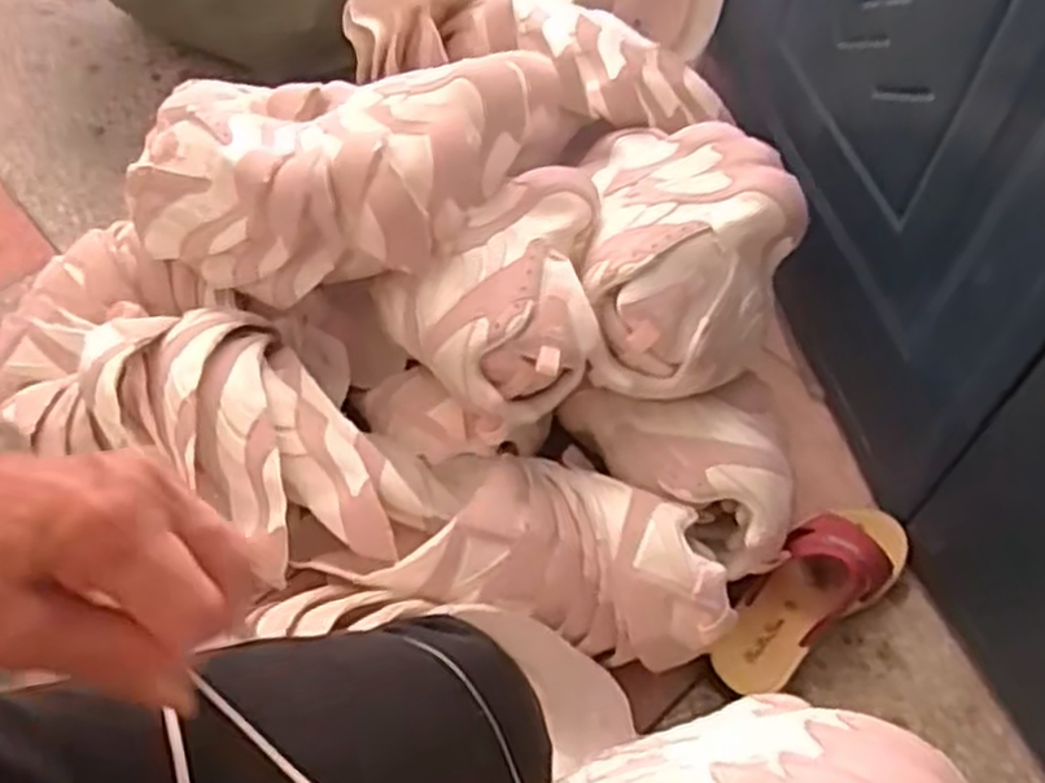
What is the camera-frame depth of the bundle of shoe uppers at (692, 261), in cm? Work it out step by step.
Edge pixels: (694, 124), (692, 396)
True span across the view ~ 24.3 cm
Span in the image = sqrt((694 - 692)**2 + (396 - 124)**2) = 272 px
Focal length ~ 910 px
Distance = focal length * true span / span in the image = 910 * 24.3 / 272 = 81.3 cm
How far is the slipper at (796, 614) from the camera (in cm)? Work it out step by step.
Edge pixels: (716, 674), (888, 514)
True span across the view ~ 19.8 cm
Span in the image = sqrt((888 - 716)**2 + (674 - 514)**2) = 235 px
Distance = focal length * true span / span in the image = 910 * 19.8 / 235 = 76.7 cm
